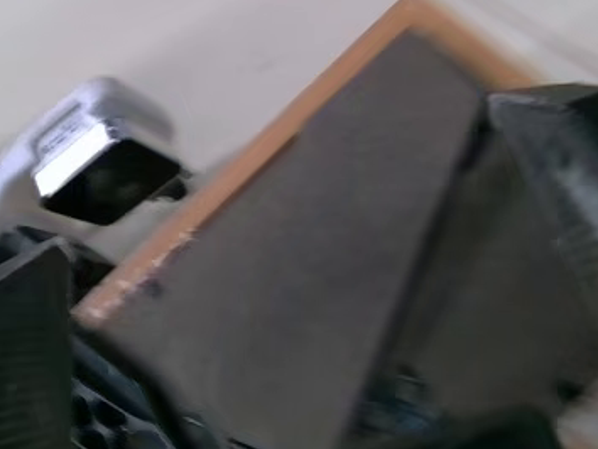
Question: Which sits in front relative to the camera, the spot at (592, 232) or the spot at (163, 238)?
1: the spot at (163, 238)
2: the spot at (592, 232)
Answer: 2

Question: which one closer to camera, the spot at (61, 171) or the spot at (267, 254)?
1: the spot at (61, 171)
2: the spot at (267, 254)
Answer: 1

Question: If I drew a straight line from the spot at (323, 265) to the spot at (325, 119), how long would it be?
1: 5 centimetres
2: 3 centimetres
Answer: 1

Question: Distance of the spot at (323, 265) from camera < 40 centimetres?
1: No
2: Yes
Answer: 2

Question: what is distance of the spot at (355, 70) to the camera
1: 14 centimetres
2: 21 centimetres
Answer: 2

Question: Say the depth of the spot at (325, 119).
1: 21 centimetres
2: 14 centimetres
Answer: 1

Question: Distance, the spot at (267, 254) to the spot at (61, 171)?
1: 3 centimetres
2: 14 centimetres
3: 7 centimetres
4: 2 centimetres
Answer: 3

